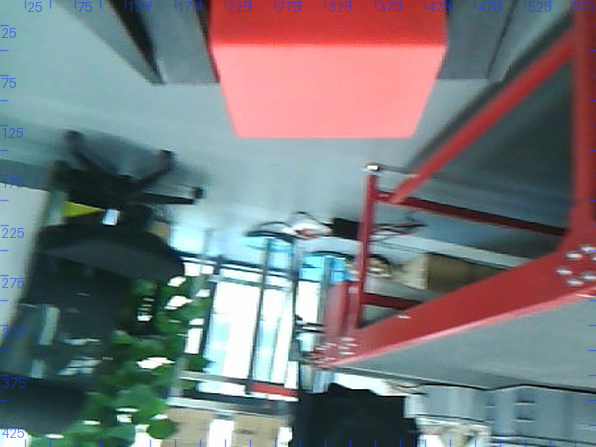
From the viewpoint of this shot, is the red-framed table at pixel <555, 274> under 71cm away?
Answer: No.
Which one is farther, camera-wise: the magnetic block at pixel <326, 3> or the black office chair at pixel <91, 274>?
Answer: black office chair
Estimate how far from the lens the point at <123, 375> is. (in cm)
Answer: 334
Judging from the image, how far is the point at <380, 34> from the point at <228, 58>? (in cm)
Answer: 2
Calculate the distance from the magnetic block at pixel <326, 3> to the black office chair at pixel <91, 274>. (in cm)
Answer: 312
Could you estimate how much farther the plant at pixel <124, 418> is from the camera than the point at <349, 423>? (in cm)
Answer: 77
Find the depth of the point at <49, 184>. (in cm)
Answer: 310
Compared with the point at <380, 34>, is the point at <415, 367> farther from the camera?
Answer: Yes.
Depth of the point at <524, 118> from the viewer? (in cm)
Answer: 217
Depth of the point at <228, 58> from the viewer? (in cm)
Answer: 9
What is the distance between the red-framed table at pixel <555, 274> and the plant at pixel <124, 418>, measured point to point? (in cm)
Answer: 279
